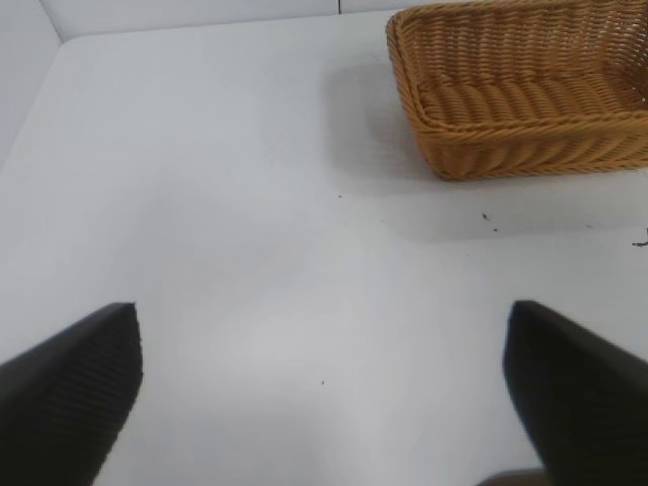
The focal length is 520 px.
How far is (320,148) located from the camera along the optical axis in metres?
0.48

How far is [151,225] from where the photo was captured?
42.4 cm

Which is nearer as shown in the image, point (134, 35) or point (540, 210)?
point (540, 210)

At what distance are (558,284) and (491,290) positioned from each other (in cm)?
4.9

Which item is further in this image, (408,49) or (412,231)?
(408,49)

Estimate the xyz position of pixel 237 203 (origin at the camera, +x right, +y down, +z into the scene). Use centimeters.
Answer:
(-7.8, -2.2, 43.7)

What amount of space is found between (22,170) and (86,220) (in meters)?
0.09

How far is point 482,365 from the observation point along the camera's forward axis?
13.70 inches

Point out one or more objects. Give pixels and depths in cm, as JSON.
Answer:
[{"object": "basket", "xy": [527, 133], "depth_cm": 36.7}]

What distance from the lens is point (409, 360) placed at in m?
0.35

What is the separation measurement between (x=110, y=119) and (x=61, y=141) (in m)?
0.05

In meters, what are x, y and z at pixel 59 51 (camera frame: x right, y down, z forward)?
(-0.303, -0.200, 0.589)

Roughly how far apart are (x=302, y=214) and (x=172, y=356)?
0.489ft

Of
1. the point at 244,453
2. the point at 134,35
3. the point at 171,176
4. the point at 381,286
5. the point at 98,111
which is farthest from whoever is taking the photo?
the point at 134,35

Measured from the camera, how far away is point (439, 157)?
1.340 feet

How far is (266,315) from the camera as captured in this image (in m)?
0.37

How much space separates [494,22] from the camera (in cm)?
48.0

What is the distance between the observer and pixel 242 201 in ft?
1.44
